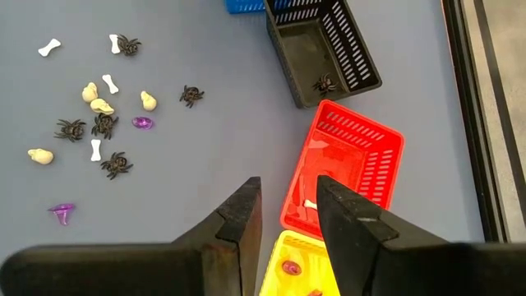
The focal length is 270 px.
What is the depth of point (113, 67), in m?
0.330
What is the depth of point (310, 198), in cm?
33.8
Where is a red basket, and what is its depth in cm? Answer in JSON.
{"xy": [353, 147], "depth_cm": 36.6}
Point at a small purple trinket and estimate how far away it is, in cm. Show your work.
Position in the image: (143, 122)
Edge pixels: (132, 123), (153, 123)
Span in pixels = 153 - 132 = 21 px
Actual span ≈ 2.4 cm
Distance = focal length * actual span / span in pixels = 270 * 2.4 / 21 = 30.9 cm
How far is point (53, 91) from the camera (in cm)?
31.1
